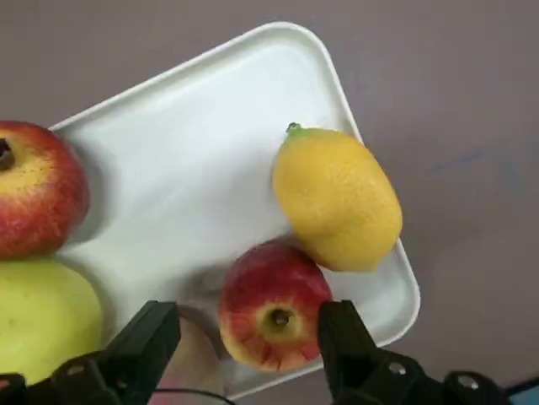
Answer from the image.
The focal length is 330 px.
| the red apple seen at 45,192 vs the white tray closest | red apple |
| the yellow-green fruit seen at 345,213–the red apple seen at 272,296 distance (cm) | 5.7 |
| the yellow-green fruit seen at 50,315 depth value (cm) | 17.6 |
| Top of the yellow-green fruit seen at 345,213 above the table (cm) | 6.2 |
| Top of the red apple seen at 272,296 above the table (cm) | 5.9 |
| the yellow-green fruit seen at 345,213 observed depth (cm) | 15.7 |
